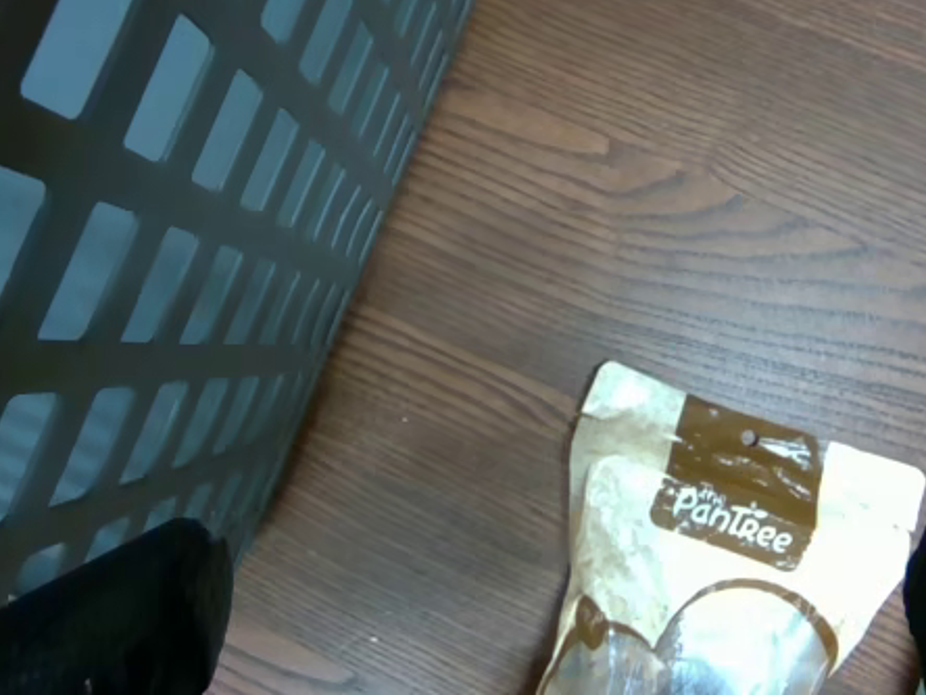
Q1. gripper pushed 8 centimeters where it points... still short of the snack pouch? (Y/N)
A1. Y

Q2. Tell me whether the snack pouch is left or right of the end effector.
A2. Right.

